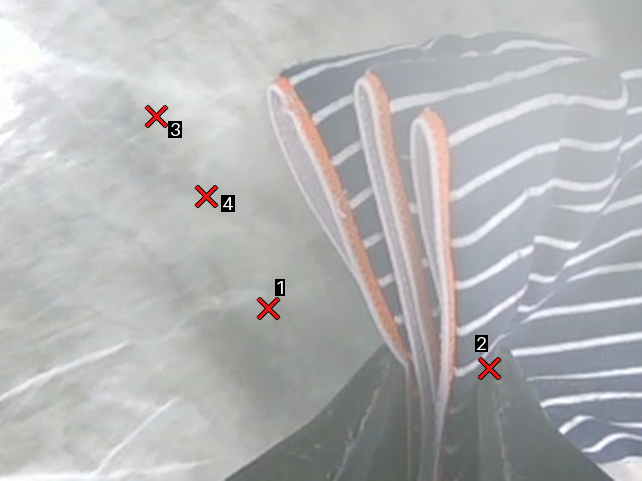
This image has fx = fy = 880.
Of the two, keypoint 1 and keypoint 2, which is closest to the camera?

Keypoint 2.

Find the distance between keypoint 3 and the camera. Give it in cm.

14.5 centimetres.

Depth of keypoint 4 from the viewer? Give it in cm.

14.9 centimetres.

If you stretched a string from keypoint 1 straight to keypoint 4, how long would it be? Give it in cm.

2.2 centimetres.

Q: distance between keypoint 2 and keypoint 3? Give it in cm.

6.6 centimetres.

